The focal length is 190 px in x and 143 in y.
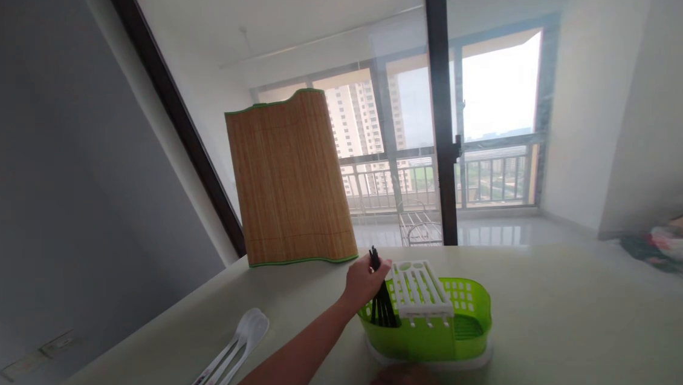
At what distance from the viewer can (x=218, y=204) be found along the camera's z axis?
110.3cm

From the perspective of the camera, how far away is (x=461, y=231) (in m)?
2.610

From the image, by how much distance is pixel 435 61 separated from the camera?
1.929 feet

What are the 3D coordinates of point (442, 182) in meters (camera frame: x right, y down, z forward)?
(0.410, -0.051, 0.737)

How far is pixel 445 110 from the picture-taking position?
0.635 m

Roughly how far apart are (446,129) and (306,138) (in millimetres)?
507

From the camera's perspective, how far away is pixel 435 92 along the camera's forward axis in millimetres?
616

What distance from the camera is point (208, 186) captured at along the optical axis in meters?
1.070

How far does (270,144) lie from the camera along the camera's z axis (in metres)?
0.756

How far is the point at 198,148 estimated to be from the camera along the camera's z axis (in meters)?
1.006

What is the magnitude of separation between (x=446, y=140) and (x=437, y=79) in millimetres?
261

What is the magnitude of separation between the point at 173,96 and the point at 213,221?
804mm

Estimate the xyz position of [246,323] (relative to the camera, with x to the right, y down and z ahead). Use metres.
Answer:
(-0.227, 0.417, 0.478)

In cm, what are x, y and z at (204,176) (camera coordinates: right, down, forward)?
(-71.5, -11.3, 105.4)

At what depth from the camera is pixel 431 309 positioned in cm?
26.5
